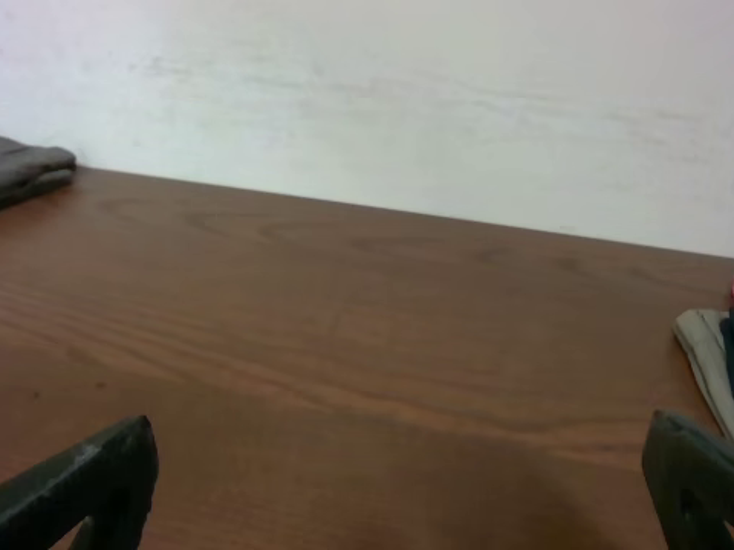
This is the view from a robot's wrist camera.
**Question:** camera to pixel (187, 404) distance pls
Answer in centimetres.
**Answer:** 33.4 cm

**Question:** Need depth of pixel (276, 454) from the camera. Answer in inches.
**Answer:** 11.9 in

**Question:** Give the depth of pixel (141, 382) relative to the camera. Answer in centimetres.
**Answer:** 35.0 cm

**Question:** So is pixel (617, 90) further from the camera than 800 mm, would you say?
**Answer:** No

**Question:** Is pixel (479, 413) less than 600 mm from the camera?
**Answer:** Yes

